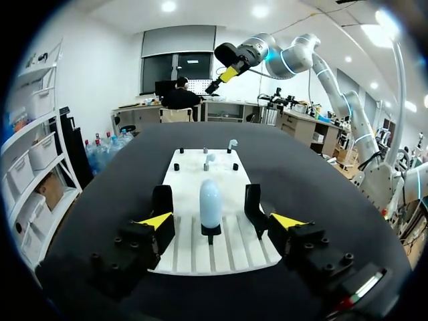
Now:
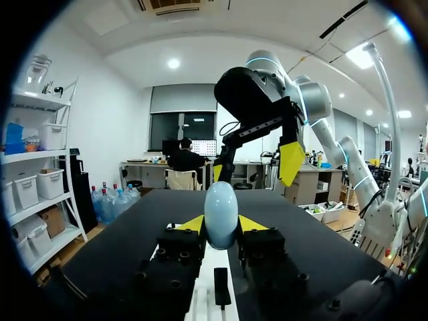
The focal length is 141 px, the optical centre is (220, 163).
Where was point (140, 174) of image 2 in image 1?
[133, 119]
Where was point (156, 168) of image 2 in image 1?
[149, 109]
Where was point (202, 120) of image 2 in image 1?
[196, 61]
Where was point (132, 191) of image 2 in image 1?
[126, 136]
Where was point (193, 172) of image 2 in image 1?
[189, 110]
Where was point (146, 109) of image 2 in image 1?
[137, 54]
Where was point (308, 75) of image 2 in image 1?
[315, 33]
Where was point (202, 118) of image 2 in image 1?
[197, 60]
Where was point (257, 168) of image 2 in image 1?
[253, 109]
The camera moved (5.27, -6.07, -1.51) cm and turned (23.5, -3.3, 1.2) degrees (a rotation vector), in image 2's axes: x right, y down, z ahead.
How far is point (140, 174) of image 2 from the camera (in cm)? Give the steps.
Same point in image 1: (133, 119)
Lens distortion: too large to triangulate
Depth by eye ≈ 281.3 cm
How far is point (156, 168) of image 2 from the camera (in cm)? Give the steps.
Same point in image 1: (149, 109)
Lens distortion: too large to triangulate
Depth by eye ≈ 282.5 cm
